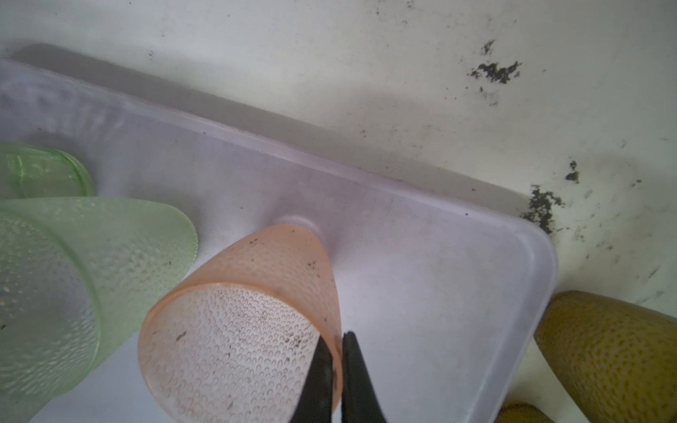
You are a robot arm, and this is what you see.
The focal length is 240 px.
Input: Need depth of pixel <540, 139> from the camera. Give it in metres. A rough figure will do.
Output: 0.15m
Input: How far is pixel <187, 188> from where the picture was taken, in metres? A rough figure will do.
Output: 0.15m
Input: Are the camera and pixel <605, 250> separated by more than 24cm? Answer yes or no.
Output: No
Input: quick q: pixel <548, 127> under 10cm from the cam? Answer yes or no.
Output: No
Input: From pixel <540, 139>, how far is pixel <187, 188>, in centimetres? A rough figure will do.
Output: 23cm
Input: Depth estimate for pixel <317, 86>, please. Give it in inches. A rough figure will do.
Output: 6in
